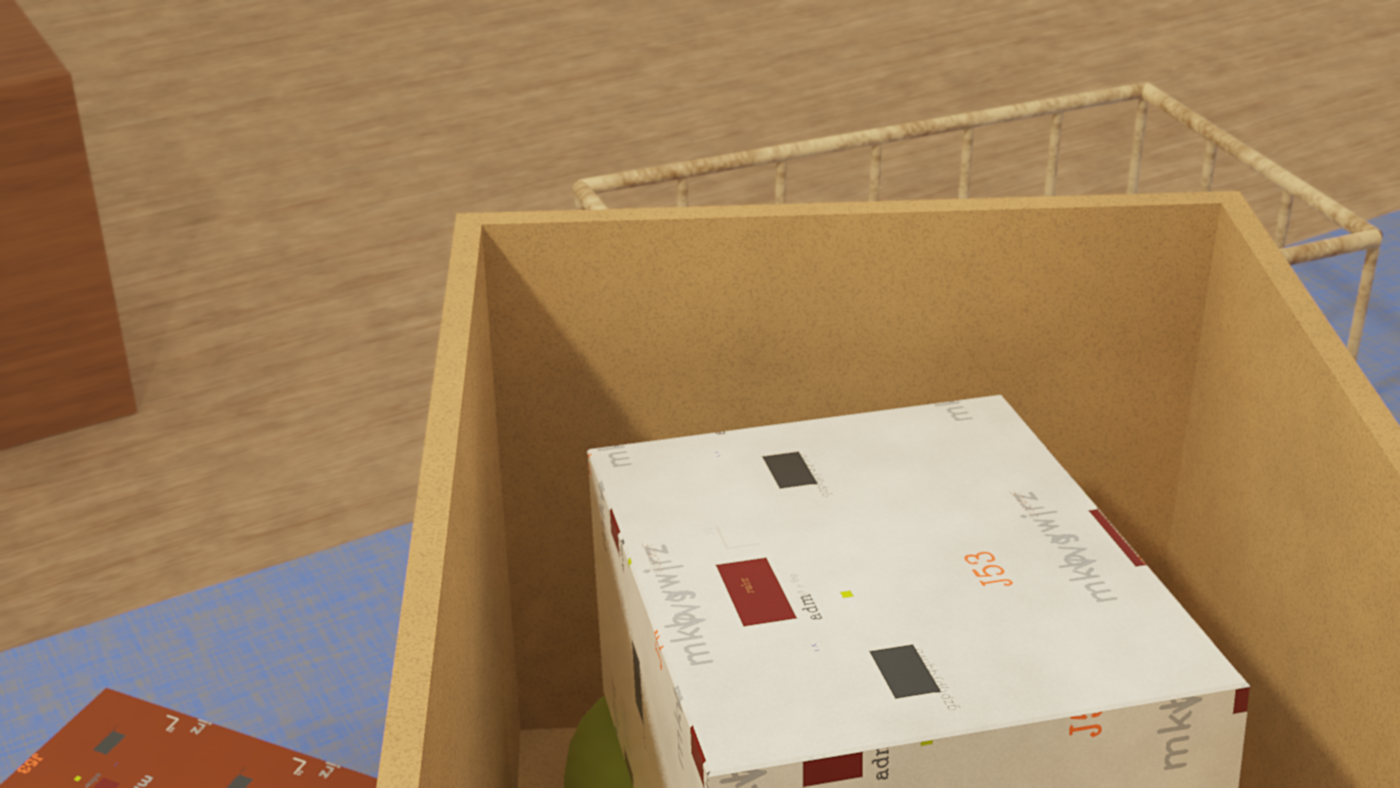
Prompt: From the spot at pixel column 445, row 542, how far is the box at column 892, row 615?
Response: approximately 0.12 m

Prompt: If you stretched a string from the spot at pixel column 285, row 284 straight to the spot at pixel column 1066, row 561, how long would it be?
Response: approximately 2.39 m

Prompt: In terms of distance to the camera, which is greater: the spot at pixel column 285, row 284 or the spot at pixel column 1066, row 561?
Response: the spot at pixel column 285, row 284

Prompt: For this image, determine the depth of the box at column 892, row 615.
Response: approximately 0.49 m

